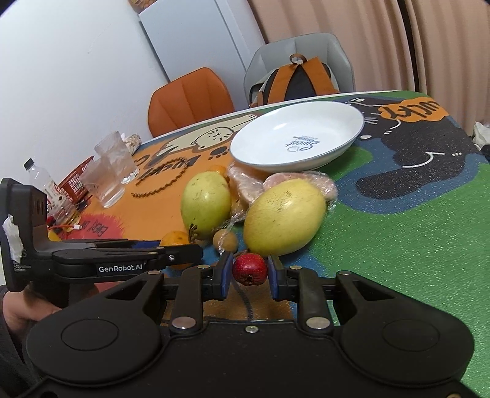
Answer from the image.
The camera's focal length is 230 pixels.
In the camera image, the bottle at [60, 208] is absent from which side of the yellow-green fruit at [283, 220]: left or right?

right

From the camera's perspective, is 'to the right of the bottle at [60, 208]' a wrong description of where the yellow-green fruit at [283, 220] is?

no

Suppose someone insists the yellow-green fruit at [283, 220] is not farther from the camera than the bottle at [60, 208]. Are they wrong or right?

right

